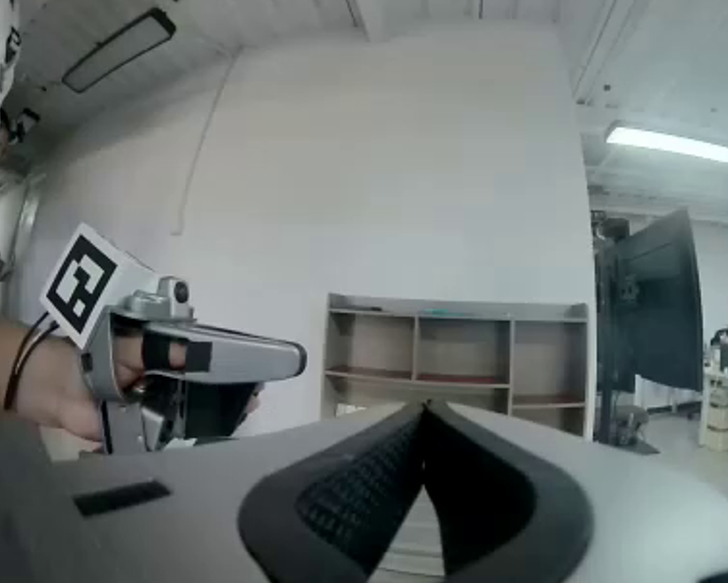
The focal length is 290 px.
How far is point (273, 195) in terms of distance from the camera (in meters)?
1.372

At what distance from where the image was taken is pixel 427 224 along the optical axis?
111.7 centimetres

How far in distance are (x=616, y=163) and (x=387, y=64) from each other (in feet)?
8.181

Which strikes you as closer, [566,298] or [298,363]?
[298,363]

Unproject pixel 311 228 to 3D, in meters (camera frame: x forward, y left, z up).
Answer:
(1.278, 0.233, 0.271)

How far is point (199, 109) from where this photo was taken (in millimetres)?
1708

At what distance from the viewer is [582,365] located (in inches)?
31.04

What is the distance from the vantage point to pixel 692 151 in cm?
109.6

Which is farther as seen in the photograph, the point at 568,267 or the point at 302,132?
the point at 302,132

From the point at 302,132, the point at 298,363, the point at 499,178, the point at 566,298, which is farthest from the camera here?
the point at 302,132

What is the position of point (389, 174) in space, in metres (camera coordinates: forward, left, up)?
(1.198, -0.096, 0.504)

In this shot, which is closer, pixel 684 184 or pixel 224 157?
pixel 224 157

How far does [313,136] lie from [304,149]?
8.5 cm

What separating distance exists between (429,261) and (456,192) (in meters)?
0.314

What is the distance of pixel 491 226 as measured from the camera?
1035 mm

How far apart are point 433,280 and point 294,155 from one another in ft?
3.041

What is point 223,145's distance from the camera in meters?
1.554

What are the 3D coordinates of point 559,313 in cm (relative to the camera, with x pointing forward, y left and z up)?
(91.6, -70.9, -9.6)

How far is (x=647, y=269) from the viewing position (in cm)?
92.2

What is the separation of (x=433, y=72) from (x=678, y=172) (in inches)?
119.05

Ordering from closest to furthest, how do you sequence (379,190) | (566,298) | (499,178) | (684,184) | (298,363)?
1. (298,363)
2. (566,298)
3. (499,178)
4. (379,190)
5. (684,184)

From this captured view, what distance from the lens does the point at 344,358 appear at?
115.1cm

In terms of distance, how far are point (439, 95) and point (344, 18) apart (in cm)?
92.8
